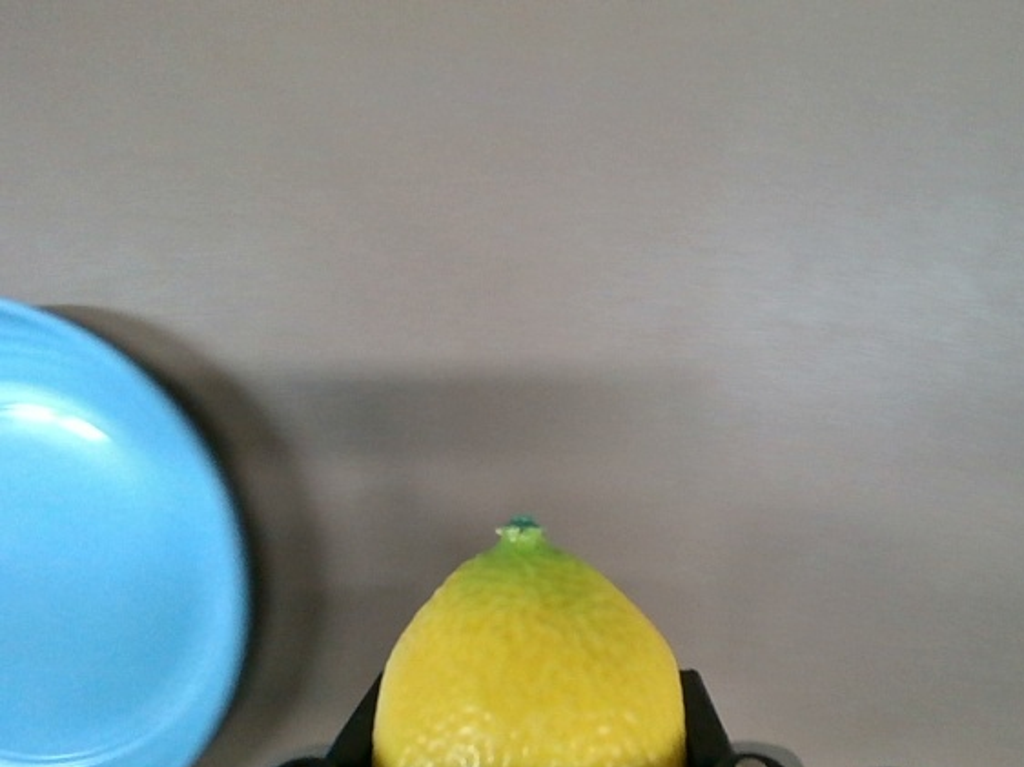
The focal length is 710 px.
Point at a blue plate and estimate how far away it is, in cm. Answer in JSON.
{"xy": [122, 551], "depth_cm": 25.5}
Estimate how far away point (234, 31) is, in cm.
23.6
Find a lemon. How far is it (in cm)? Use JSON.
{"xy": [529, 729], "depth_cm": 10.8}
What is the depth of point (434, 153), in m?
0.237
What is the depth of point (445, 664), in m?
0.117
